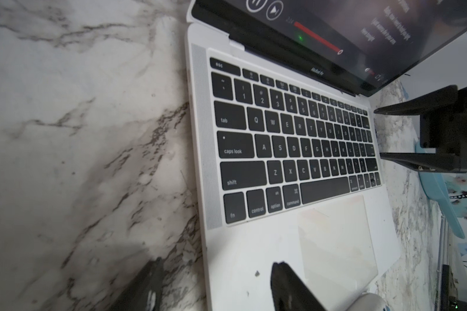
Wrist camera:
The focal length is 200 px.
Lining up with the silver laptop at (296, 47) — what's the left/right and up/down move for the gripper? Use m.
=> right 0.065 m and up 0.091 m
